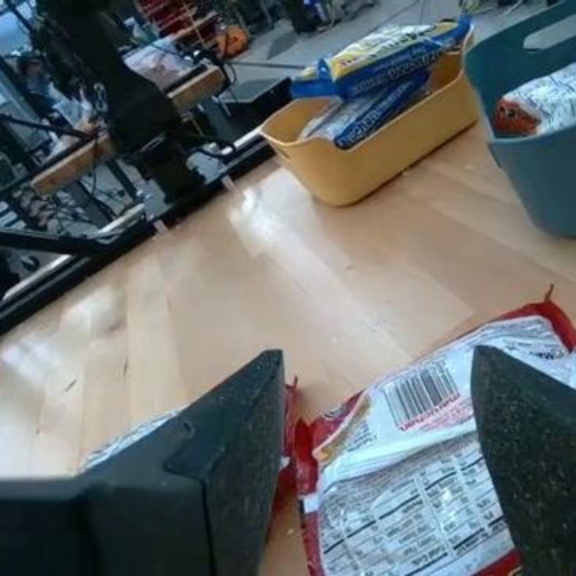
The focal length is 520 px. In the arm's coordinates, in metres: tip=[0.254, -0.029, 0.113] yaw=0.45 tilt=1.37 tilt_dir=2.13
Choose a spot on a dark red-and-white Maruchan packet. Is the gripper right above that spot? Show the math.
Dark red-and-white Maruchan packet: at (402, 517)
Where the gripper would land: below the image
Offset right in the image ≈ -0.032 m
Offset up in the image ≈ 0.031 m
Image right, in the arm's axes = (cos(yaw), sin(yaw)) = (cos(0.45), sin(0.45)) = (0.900, 0.435)
Image up, in the arm's axes = (-sin(yaw), cos(yaw)) = (-0.435, 0.900)
Move = offset right × image right + offset up × image up = -0.032 × (0.900, 0.435) + 0.031 × (-0.435, 0.900) = (-0.042, 0.014) m
Target = tip + move = (0.254, -0.029) + (-0.042, 0.014) = (0.212, -0.015) m
Length of the move = √((-0.042)² + 0.014²) = 0.044 m
Lined up (within 0.02 m)? 0.044 ≥ 0.02, so no
